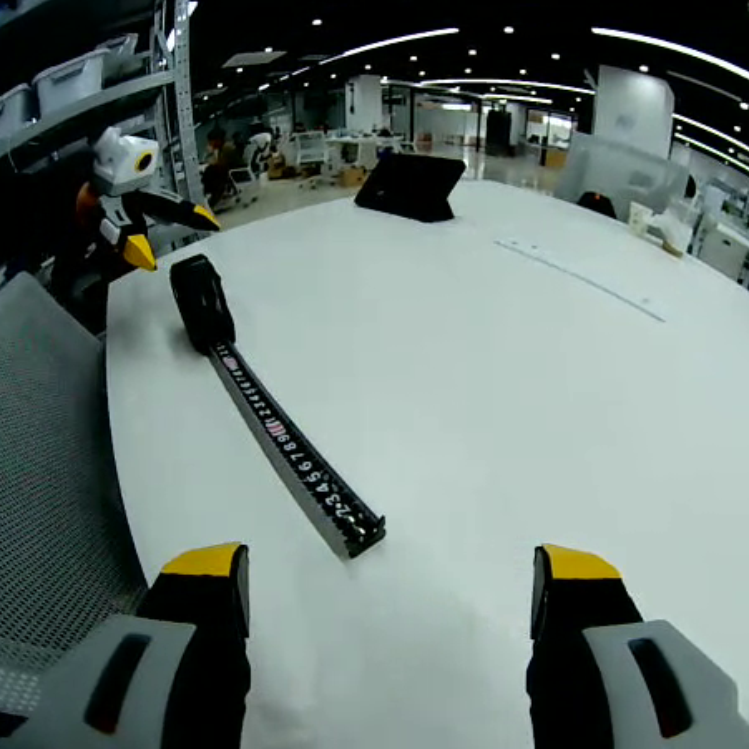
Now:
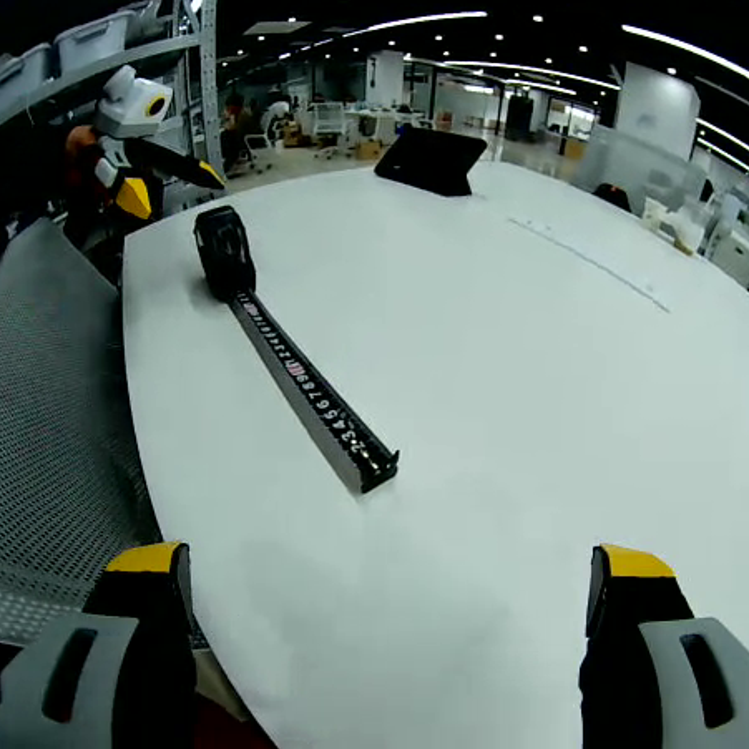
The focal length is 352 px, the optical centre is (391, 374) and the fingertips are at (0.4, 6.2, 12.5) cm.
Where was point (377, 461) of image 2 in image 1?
[363, 525]
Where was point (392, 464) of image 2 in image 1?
[379, 527]
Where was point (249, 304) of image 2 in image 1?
[229, 358]
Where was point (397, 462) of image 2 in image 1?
[384, 525]
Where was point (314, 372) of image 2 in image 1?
[295, 432]
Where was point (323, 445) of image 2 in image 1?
[307, 509]
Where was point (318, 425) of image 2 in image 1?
[300, 489]
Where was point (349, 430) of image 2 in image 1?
[333, 494]
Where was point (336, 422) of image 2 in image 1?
[319, 485]
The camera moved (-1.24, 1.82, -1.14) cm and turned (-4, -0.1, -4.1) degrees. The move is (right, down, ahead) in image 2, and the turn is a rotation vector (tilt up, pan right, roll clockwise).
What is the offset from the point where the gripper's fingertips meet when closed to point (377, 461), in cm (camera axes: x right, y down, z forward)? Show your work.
Match in image 1: (363, 525)
Lens distortion: too large to triangulate
Depth by eye ≈ 19.1 cm
Right of the camera = (x - centre x) · depth / focal length = (377 - 391) · 19.1 / 352 = -0.8 cm
Down from the camera = (y - centre y) · depth / focal length = (461 - 374) · 19.1 / 352 = 4.7 cm
From the fingertips = (right, down, depth) - fingertips = (-0.8, 4.7, 19.1) - (0.4, 6.2, 12.5) = (-1.2, -1.5, 6.6) cm
Would closing now pinch that exact spot? no
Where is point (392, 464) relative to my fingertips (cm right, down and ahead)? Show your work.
Match in image 1: (379, 527)
Lens distortion: too large to triangulate
Depth by eye ≈ 19.2 cm
Right of the camera = (x - centre x) · depth / focal length = (392 - 391) · 19.2 / 352 = 0.1 cm
Down from the camera = (y - centre y) · depth / focal length = (464 - 374) · 19.2 / 352 = 4.9 cm
From the fingertips = (right, down, depth) - fingertips = (0.1, 4.9, 19.2) - (0.4, 6.2, 12.5) = (-0.3, -1.3, 6.7) cm
Would closing now pinch that exact spot? no
